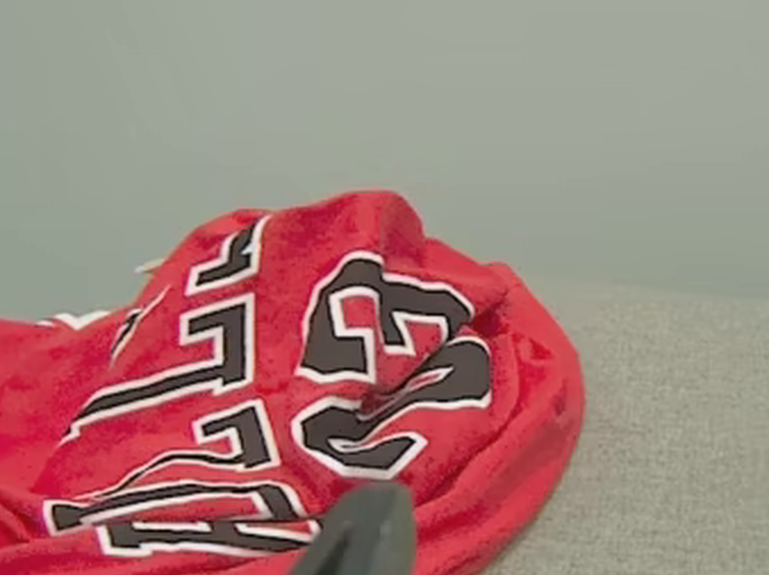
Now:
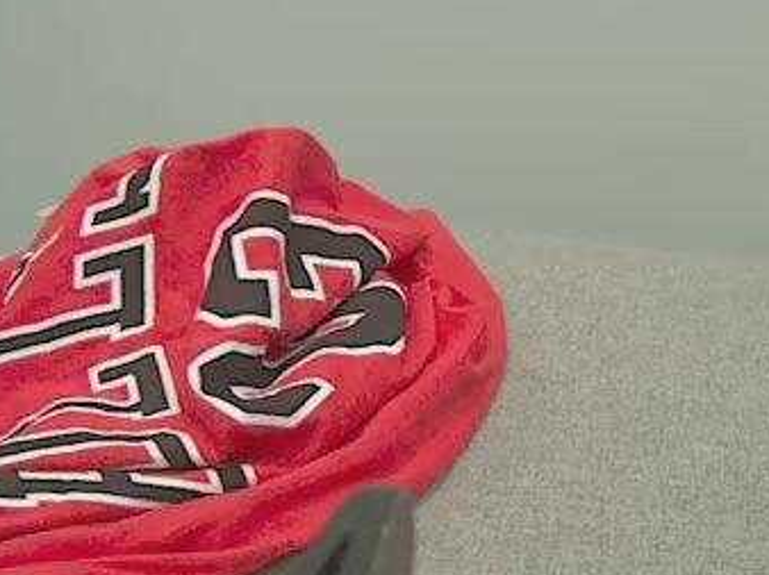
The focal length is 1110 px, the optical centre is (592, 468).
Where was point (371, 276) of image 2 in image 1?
[457, 331]
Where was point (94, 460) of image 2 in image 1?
[202, 511]
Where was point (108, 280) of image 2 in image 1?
[211, 337]
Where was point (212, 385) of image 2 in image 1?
[313, 438]
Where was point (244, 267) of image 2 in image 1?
[342, 324]
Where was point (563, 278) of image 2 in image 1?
[634, 327]
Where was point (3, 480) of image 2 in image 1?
[117, 530]
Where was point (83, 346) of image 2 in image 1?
[187, 400]
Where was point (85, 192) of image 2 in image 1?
[188, 252]
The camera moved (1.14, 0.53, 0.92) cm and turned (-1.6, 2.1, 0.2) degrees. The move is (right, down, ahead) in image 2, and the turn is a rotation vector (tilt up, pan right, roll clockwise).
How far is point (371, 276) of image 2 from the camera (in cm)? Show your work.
Match in image 1: (457, 331)
Lens distortion: small
With the camera's turn undone = (457, 331) rotated by (1.6, -2.1, -0.2) degrees = (414, 299)
Shift in x = 414 - 371 = 43 px
Pixels from centre = 414 - 592 = -178 px
Depth = (focal length × move right - pixels from centre × move ahead) / shift = (1110 × 1.14 - (-178) × 0.92) / 43 = (1265.4 - (-163.76)) / 43 = 1429.16 / 43 = 33.2 cm
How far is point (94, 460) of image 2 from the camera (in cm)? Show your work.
Match in image 1: (202, 511)
Lens distortion: small
With the camera's turn undone = (202, 511) rotated by (1.6, -2.1, -0.2) degrees = (156, 482)
Shift in x = 156 - 94 = 62 px
Pixels from centre = 156 - 592 = -436 px
Depth = (focal length × move right - pixels from centre × move ahead) / shift = (1110 × 1.14 - (-436) × 0.92) / 62 = (1265.4 - (-401.12)) / 62 = 1666.52 / 62 = 26.9 cm
